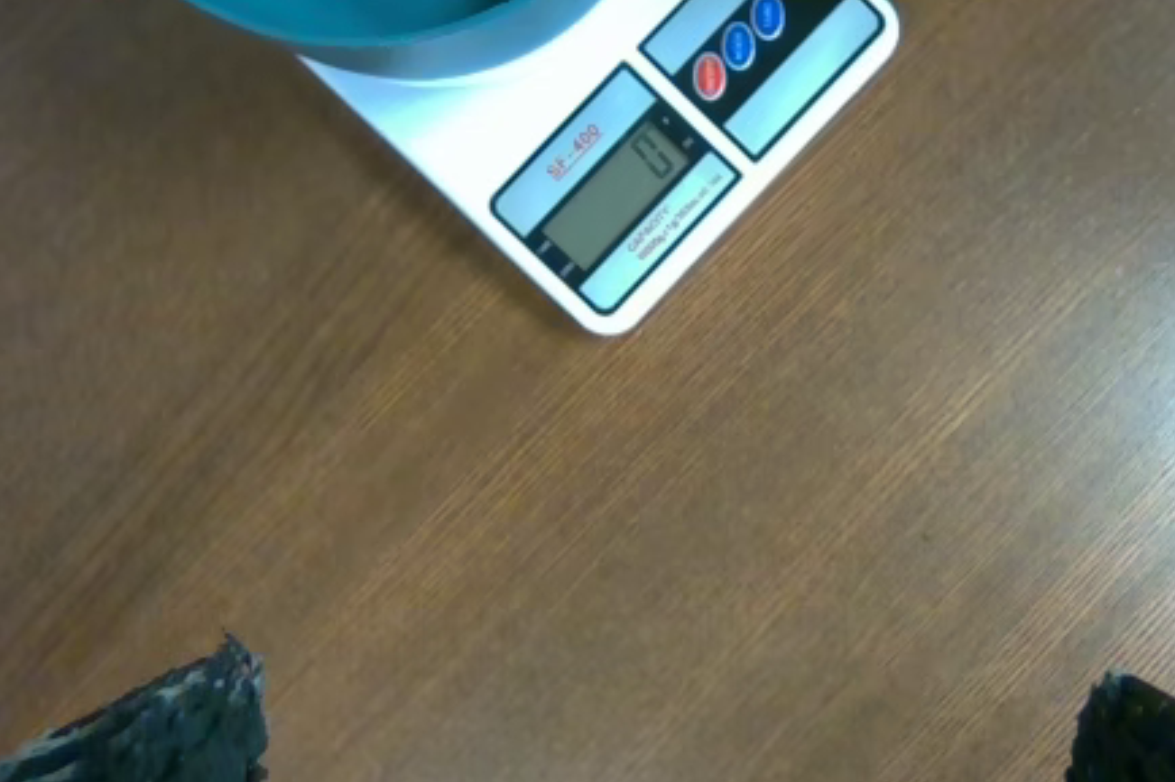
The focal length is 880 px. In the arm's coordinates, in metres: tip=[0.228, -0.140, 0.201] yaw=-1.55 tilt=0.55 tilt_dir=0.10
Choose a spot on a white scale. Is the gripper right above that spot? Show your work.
White scale: at (602, 147)
Where the gripper would land: (708, 556)
Gap right in the image ≈ -0.036 m
Gap up in the image ≈ 0.138 m
Image right, in the arm's axes = (cos(yaw), sin(yaw)) = (cos(-1.55), sin(-1.55)) = (0.021, -1.000)
Image up, in the arm's axes = (-sin(yaw), cos(yaw)) = (1.000, 0.021)
Move = gap right × image right + gap up × image up = -0.036 × (0.021, -1.000) + 0.138 × (1.000, 0.021) = (0.137, 0.039) m
New position = tip + move = (0.228, -0.140) + (0.137, 0.039) = (0.365, -0.101) m
Distance to move = √(0.137² + 0.039²) = 0.142 m
Lined up (within 0.02 m)? 0.142 ≥ 0.02, so no
